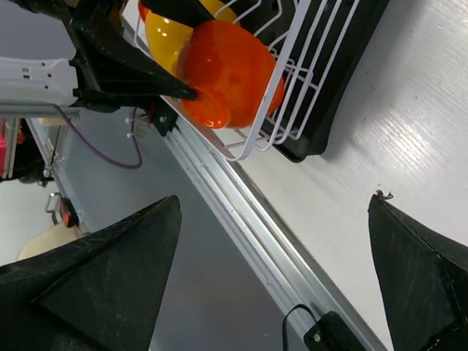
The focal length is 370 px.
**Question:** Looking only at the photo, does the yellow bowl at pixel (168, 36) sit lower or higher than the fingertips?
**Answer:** Higher.

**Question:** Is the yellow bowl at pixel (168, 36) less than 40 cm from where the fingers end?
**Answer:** Yes.

